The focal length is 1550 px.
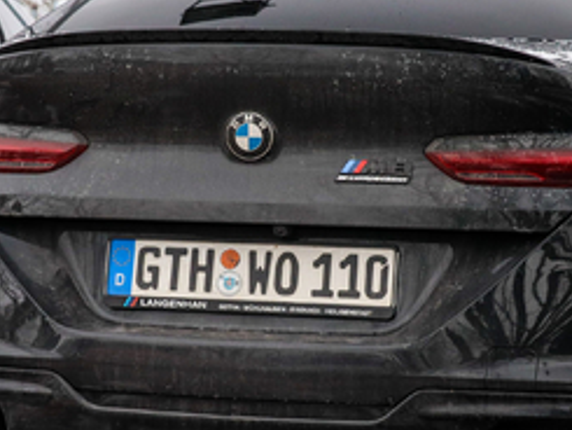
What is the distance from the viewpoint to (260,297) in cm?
311

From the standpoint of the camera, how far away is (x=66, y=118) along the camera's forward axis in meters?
3.25

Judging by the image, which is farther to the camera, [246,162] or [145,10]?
[145,10]

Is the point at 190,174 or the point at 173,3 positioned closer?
the point at 190,174

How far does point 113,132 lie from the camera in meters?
3.21

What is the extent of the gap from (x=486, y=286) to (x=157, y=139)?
74 cm

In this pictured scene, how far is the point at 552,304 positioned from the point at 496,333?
0.12 m

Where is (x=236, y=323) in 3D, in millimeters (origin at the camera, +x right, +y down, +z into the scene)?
(-98, 218, 3120)

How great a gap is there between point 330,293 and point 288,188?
8.8 inches

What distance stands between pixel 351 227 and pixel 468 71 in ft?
1.27

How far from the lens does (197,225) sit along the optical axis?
3143mm

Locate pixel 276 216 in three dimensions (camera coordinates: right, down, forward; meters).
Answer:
(-0.02, 0.00, 3.08)

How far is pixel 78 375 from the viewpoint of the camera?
3157 mm

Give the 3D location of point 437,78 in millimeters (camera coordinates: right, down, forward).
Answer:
(300, -270, 3082)

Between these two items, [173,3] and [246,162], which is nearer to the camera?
[246,162]

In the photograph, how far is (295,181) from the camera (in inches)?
121

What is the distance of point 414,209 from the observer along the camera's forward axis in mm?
3018

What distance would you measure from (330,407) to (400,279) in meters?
0.29

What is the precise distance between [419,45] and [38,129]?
81cm

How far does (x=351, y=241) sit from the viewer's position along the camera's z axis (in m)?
3.07

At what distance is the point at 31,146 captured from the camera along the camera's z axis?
326 centimetres
